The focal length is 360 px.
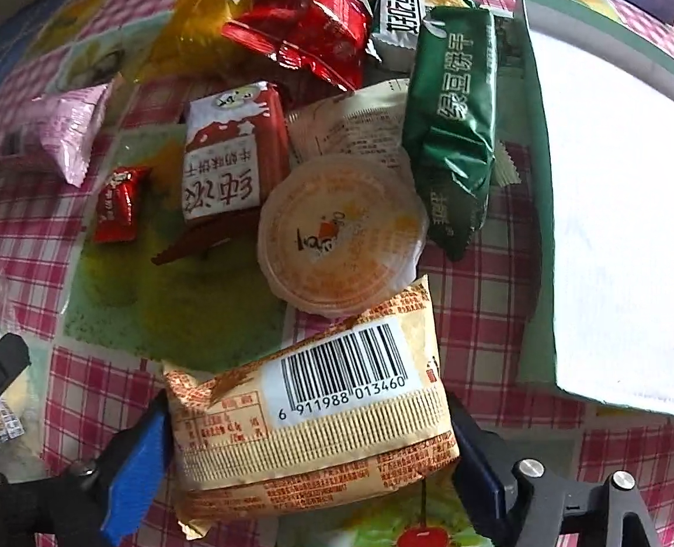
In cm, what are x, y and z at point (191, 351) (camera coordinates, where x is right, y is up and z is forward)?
(-5.8, -3.1, 13.2)

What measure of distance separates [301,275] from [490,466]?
7.2 cm

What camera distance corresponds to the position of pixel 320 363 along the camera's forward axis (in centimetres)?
9.2

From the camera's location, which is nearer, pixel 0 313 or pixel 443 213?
pixel 443 213

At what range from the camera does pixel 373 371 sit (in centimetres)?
9.0

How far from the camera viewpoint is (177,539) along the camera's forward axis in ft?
0.35

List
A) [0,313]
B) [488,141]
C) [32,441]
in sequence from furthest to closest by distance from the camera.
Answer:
[0,313] > [32,441] > [488,141]

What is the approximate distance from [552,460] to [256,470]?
11.3 centimetres

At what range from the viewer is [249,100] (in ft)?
0.43

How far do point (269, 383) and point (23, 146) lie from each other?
0.20 metres

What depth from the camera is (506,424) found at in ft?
0.38

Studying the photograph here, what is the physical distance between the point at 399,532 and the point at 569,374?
8.9cm

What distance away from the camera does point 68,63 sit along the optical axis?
0.20 meters

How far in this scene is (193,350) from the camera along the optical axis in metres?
0.13

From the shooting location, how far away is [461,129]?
81 millimetres

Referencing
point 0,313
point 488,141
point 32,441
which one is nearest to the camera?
point 488,141

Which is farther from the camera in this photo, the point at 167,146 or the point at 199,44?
the point at 167,146

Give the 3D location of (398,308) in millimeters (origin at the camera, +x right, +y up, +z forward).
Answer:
(17, -10, 98)

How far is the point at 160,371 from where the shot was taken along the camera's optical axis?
5.13 inches

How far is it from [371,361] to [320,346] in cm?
1.4

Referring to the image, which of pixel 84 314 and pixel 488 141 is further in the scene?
pixel 84 314

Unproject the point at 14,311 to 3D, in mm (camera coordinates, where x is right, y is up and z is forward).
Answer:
(-185, -19, 144)

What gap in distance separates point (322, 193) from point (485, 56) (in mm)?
67
